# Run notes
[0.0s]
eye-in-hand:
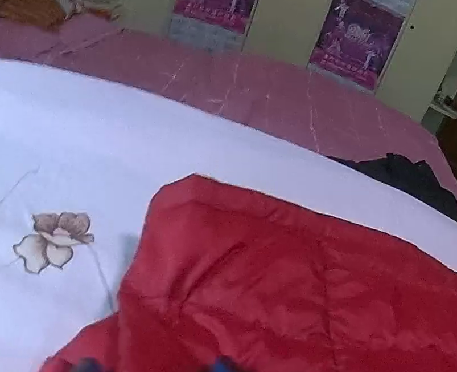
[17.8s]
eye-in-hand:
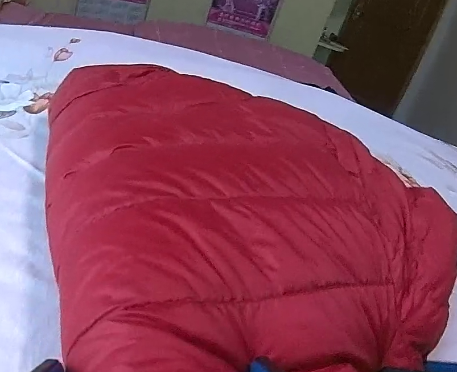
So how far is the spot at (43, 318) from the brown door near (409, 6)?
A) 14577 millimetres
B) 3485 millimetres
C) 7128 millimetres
B) 3485 millimetres

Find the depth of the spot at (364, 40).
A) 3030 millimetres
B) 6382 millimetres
A) 3030 millimetres

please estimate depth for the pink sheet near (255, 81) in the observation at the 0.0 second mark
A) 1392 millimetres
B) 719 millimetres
A) 1392 millimetres

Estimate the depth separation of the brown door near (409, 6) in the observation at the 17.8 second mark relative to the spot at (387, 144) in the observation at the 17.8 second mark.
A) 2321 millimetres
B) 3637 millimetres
A) 2321 millimetres

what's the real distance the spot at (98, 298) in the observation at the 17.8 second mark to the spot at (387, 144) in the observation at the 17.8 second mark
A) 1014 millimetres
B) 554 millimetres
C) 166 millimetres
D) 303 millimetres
B) 554 millimetres

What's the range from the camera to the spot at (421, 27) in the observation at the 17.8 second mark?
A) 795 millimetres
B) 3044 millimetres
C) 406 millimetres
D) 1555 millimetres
B) 3044 millimetres

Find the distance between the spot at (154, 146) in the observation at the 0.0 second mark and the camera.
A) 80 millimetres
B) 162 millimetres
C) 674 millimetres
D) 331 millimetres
D) 331 millimetres

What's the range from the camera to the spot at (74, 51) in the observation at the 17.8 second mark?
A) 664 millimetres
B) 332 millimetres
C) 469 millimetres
C) 469 millimetres

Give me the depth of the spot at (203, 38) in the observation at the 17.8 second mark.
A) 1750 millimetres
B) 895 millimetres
A) 1750 millimetres

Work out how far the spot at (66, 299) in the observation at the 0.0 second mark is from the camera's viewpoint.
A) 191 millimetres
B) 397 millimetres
A) 191 millimetres

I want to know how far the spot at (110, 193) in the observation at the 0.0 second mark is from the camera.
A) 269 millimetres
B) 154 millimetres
A) 269 millimetres

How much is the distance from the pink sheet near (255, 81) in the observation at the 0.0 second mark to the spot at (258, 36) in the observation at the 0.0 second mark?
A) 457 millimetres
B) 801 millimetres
B) 801 millimetres

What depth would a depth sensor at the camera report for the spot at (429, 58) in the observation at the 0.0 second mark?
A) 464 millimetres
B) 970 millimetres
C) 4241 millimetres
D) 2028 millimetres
D) 2028 millimetres

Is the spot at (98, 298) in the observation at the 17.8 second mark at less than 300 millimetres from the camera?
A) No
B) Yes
B) Yes

